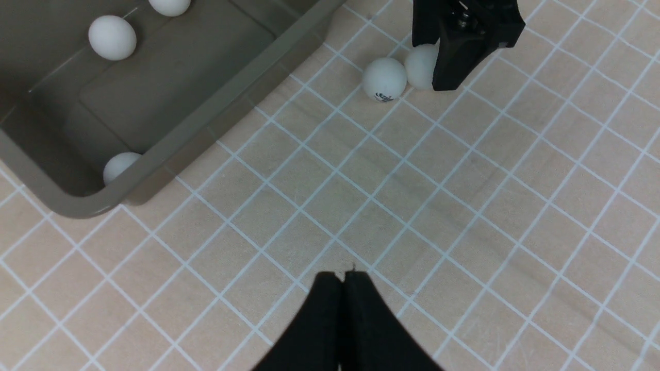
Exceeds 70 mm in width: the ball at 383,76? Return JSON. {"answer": false}
